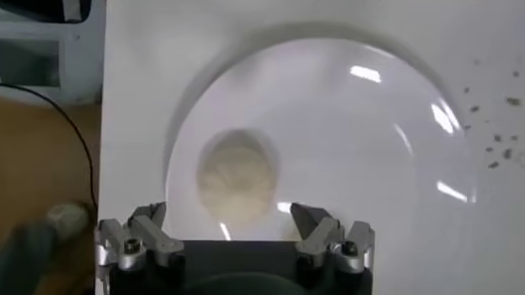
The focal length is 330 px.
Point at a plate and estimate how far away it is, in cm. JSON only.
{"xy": [349, 119], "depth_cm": 35.0}
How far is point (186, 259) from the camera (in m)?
0.159
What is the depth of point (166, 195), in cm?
33.2
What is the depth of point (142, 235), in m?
0.173
